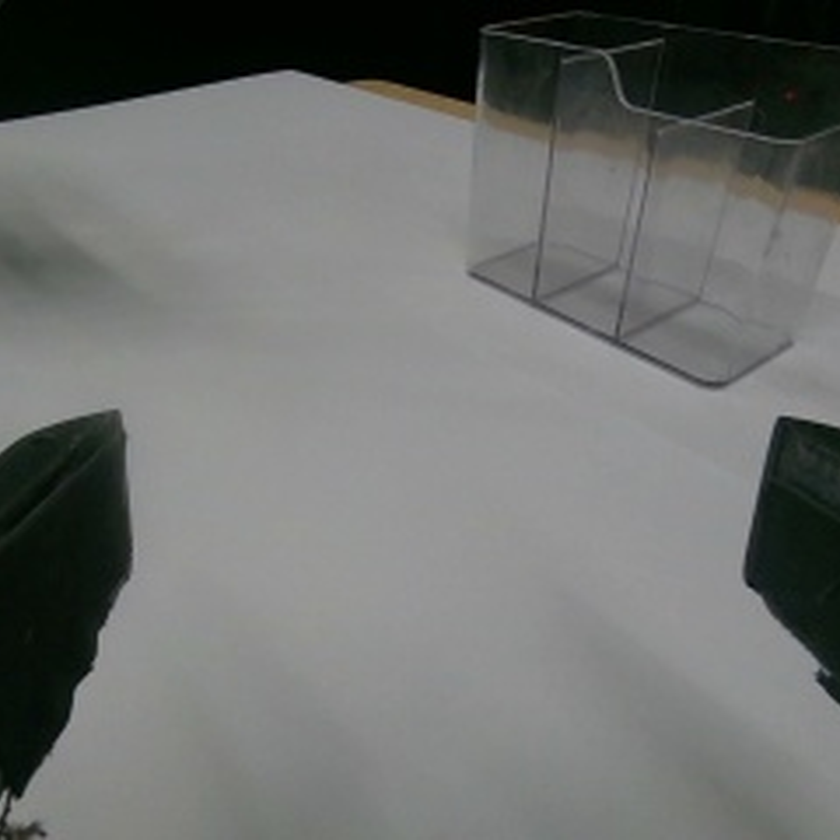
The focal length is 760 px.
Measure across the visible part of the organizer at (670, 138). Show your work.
Physical size ~ 13.2 cm
Edges: (475, 174), (836, 224)
Apparent size = sqrt((836 - 475)**2 + (224 - 174)**2) = 364 px
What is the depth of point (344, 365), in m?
0.282
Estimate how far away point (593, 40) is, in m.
0.307
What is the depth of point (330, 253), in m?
0.366
